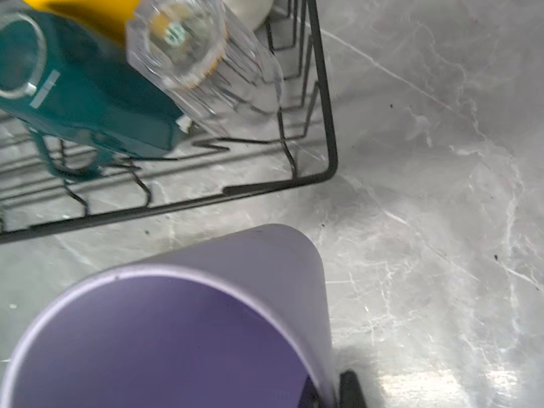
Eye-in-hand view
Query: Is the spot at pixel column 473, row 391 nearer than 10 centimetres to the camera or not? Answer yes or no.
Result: no
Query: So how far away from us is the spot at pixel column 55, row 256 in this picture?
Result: 40.0 centimetres
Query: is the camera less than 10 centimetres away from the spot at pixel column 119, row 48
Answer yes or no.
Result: no
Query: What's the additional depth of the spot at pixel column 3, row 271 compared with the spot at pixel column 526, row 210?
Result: 18.9 centimetres
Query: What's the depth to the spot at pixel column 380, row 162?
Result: 27.8 centimetres
